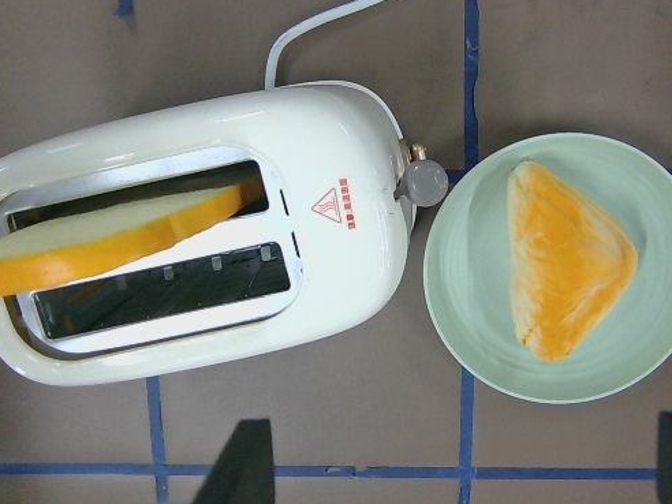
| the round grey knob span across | 23mm |
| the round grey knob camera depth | 318mm |
